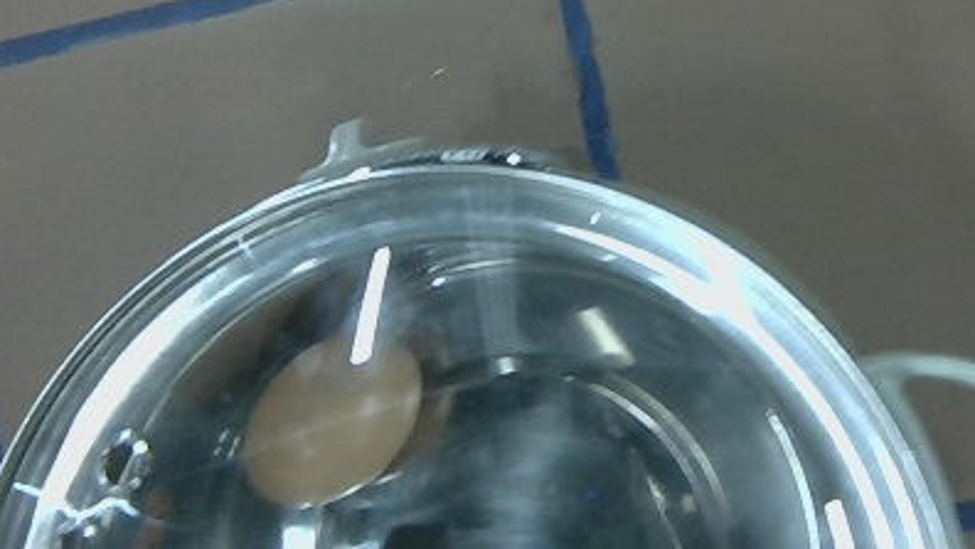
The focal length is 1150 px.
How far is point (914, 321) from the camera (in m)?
0.40
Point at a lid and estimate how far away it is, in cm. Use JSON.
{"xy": [491, 353], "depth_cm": 36.4}
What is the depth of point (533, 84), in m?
0.42
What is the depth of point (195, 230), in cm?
42.3
